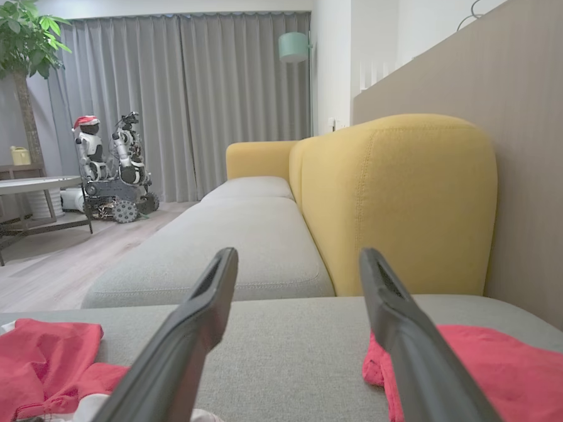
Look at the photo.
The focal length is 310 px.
which nearer the spot at (x=110, y=7) or the spot at (x=383, y=394) - the spot at (x=383, y=394)
the spot at (x=171, y=166) depth - 3.81 m
the spot at (x=332, y=30) z distance from camera - 2.33 m
the spot at (x=220, y=275) distance from lens - 0.10 m
the spot at (x=86, y=103) distance from lens - 3.67 m
depth at the spot at (x=282, y=14) - 3.57 m
est. distance the spot at (x=220, y=275) to the spot at (x=110, y=7) - 4.35 m
